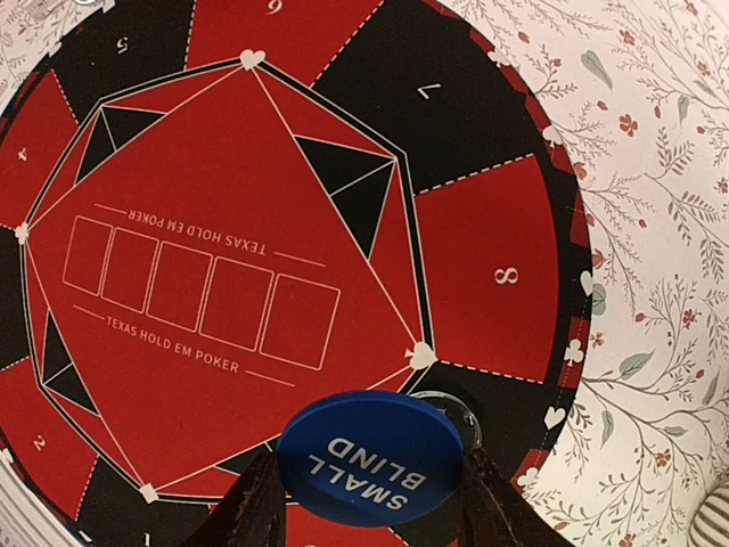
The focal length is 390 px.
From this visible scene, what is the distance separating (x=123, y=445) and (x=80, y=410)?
4.0 centimetres

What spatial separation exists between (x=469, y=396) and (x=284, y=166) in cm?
16.4

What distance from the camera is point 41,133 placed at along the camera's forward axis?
20.6 cm

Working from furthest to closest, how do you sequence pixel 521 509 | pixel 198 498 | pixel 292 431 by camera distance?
pixel 198 498, pixel 292 431, pixel 521 509

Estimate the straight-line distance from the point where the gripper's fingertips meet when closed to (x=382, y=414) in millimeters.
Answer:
22

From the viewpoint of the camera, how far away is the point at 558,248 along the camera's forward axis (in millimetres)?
207

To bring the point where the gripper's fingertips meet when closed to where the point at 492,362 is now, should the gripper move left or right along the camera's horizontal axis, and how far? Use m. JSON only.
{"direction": "right", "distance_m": 0.069}

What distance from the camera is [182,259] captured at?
205 mm

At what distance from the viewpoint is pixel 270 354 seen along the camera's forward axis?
20.4cm

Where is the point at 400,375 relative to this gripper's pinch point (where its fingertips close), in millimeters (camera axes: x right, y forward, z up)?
(17, 111, -4)

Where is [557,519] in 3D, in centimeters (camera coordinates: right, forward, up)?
(13.0, 20.5, -16.9)

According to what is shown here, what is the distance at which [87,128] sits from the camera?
0.21 meters

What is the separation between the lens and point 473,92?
20.8 cm

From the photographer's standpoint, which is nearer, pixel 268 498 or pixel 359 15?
pixel 268 498

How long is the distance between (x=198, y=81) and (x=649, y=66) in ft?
1.06

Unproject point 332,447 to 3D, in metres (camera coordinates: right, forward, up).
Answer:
(-0.008, 0.087, -0.042)

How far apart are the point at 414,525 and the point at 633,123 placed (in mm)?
301

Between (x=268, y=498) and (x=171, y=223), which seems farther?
(x=171, y=223)

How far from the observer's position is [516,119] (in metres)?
0.21

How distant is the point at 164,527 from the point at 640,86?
459mm

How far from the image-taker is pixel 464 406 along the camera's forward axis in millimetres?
200

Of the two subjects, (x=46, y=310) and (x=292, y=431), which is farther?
(x=46, y=310)

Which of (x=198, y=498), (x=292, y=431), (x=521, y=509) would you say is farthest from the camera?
(x=198, y=498)

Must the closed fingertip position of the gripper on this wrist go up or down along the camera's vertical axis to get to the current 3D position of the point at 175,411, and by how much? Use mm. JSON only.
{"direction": "down", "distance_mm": 32}

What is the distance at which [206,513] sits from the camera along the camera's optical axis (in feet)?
0.66

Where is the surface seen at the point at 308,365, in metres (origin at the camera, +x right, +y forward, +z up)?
(-0.031, 0.204, -0.051)

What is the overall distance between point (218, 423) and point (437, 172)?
0.19 m
